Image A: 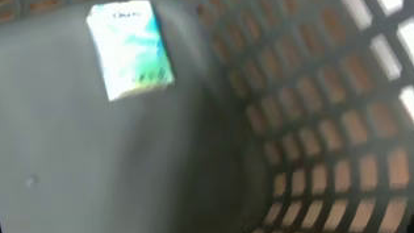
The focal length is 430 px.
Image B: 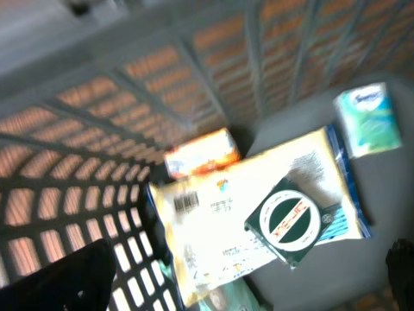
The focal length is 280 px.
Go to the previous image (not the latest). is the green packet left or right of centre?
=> left
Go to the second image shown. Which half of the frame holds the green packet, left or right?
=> right
